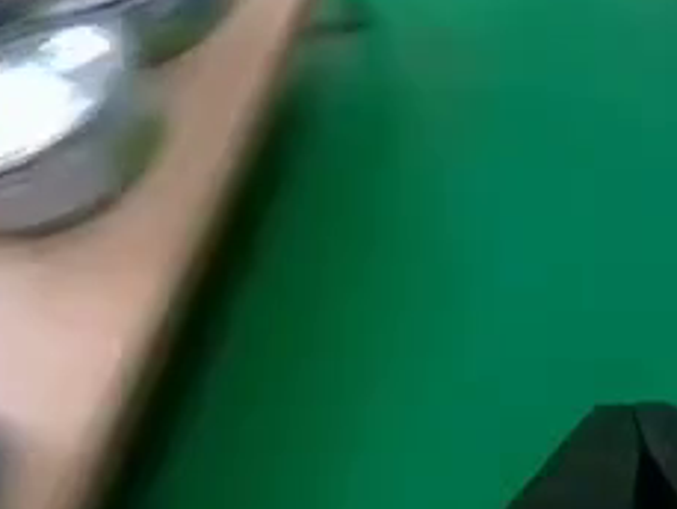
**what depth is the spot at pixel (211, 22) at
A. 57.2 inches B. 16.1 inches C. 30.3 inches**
B

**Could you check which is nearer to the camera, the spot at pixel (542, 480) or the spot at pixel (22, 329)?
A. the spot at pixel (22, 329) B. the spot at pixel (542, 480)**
B

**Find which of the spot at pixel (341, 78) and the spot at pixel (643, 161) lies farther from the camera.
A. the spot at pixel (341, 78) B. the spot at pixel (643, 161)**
A

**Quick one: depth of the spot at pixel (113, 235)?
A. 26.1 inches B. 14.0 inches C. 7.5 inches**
B

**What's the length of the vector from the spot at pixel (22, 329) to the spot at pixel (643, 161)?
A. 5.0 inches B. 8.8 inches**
B

